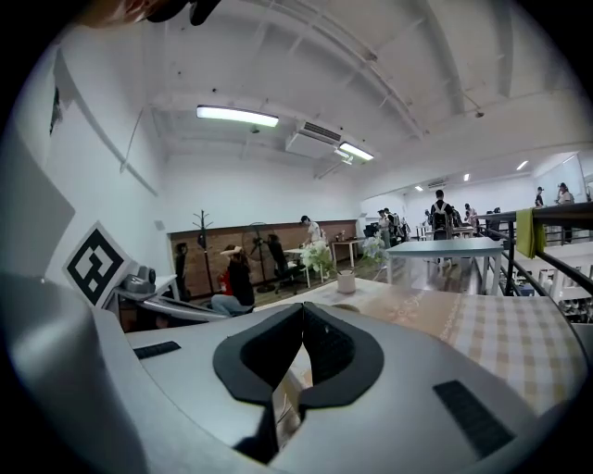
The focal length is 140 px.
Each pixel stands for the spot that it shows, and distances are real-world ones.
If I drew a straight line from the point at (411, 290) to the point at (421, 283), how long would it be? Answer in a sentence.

The estimated distance from the point at (421, 283) to the point at (411, 290) is 2.08m.

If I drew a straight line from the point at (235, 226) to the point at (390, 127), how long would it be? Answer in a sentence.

The estimated distance from the point at (390, 127) to the point at (235, 226) is 4.31m.

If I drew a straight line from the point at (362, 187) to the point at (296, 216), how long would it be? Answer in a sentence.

The estimated distance from the point at (296, 216) to the point at (362, 187) is 2.74m.

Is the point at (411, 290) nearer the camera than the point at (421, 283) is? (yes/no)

yes

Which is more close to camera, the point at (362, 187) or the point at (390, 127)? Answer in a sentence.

When the point at (362, 187) and the point at (390, 127) are compared by distance to the camera, the closer is the point at (390, 127).

